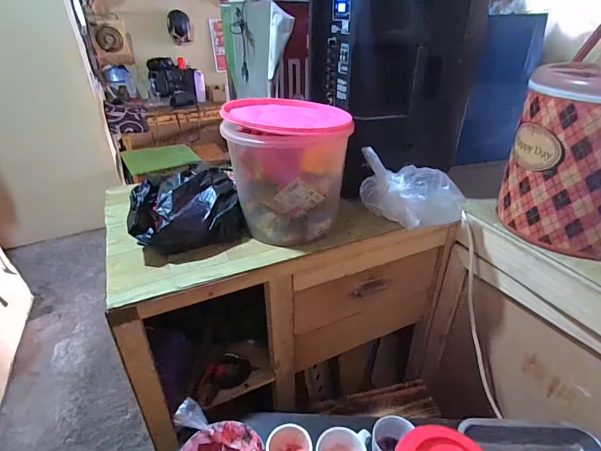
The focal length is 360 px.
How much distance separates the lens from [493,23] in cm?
103.0

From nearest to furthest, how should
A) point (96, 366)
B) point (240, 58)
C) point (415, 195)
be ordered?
point (415, 195), point (240, 58), point (96, 366)

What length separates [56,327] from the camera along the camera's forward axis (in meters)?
2.039

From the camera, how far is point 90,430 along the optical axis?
1.520 meters

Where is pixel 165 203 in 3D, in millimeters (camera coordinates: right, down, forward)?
(-259, -43, 692)

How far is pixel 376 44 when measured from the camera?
0.772 meters

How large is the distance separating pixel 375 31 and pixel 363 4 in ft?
0.187

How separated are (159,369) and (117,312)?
0.850ft

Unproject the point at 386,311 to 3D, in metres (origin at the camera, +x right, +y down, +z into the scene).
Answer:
(0.239, 0.239, 1.004)

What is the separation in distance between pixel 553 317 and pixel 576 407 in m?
0.195

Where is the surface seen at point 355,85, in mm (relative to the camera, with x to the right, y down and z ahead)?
(125, -318, 817)

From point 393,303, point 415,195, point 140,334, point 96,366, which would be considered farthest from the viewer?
point 96,366

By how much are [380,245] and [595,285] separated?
0.393 meters

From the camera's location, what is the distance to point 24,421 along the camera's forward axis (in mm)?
1584

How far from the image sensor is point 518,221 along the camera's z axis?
762mm

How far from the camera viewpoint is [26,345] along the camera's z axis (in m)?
1.932

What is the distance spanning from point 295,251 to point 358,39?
0.471m

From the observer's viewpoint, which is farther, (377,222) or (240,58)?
(240,58)

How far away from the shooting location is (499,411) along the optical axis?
0.902 m

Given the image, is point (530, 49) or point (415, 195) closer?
point (415, 195)

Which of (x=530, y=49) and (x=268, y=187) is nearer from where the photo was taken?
(x=268, y=187)

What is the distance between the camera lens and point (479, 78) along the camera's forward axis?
112.2cm

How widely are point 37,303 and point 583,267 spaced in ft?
9.188
